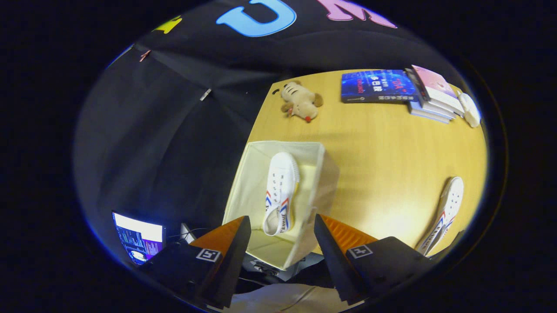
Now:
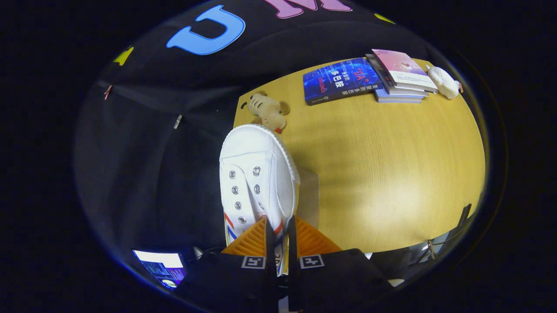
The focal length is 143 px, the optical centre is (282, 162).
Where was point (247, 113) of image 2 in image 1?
[278, 99]
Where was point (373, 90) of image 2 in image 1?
[408, 101]
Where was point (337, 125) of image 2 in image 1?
[368, 126]
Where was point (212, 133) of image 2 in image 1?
[237, 113]
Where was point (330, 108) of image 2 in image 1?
[364, 110]
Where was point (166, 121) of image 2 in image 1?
[192, 92]
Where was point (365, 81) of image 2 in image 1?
[402, 90]
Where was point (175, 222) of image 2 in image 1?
[172, 193]
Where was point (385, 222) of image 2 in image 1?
[391, 232]
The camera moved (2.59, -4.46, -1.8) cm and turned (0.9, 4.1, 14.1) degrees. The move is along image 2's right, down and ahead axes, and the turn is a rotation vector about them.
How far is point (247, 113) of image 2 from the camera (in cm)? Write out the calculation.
In image 1: (278, 99)
Lens distortion: too large to triangulate
Depth ≈ 67.0 cm
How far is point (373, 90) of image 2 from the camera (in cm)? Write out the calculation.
In image 1: (408, 101)
Lens distortion: too large to triangulate
Depth ≈ 32.5 cm
